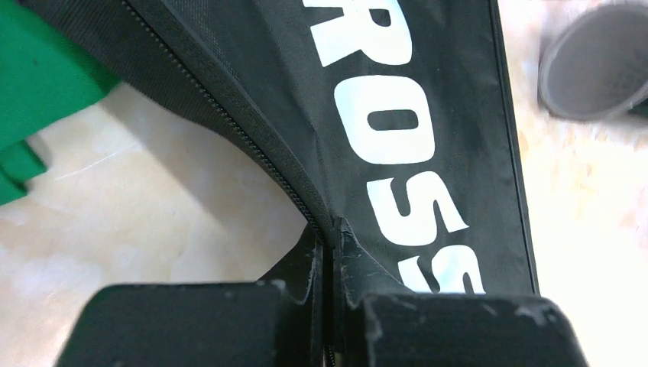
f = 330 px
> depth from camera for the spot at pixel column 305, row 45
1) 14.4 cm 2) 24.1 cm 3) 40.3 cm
1) 14.4 cm
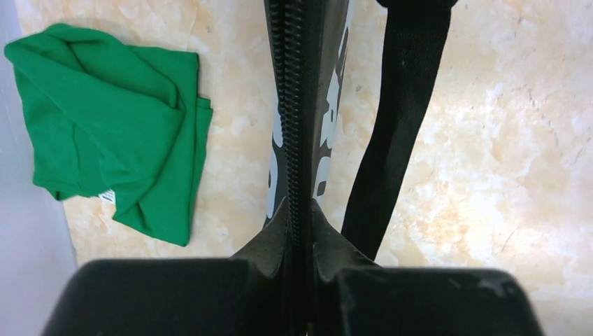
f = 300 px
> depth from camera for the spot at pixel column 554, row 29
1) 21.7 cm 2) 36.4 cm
1) 21.7 cm
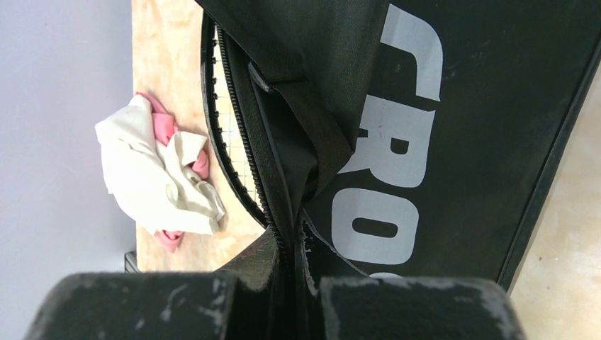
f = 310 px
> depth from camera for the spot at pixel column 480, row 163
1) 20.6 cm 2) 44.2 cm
1) 20.6 cm
